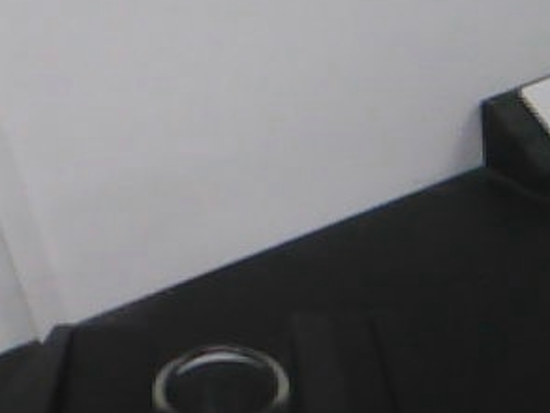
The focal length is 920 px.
<question>How much more depth does point (451, 74) have than point (218, 408) in inches? Answer in JSON.</question>
<answer>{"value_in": 29.1}</answer>
<question>How much more depth does point (224, 280) have than point (534, 408) in inches? Answer in JSON.</question>
<answer>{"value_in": 7.7}</answer>
<question>distance from camera to point (14, 141) in inches? Answer in JSON.</question>
<answer>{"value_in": 28.1}</answer>
<question>What depth does the camera see point (366, 265) at in inches? Answer in JSON.</question>
<answer>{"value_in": 31.4}</answer>
